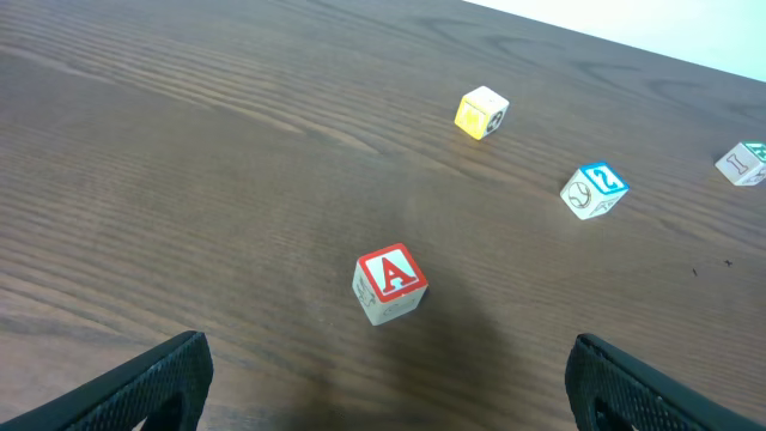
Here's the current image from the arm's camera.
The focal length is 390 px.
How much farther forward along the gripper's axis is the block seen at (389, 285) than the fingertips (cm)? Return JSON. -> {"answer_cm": 9.7}
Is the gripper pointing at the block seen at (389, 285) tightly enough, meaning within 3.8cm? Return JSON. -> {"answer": false}
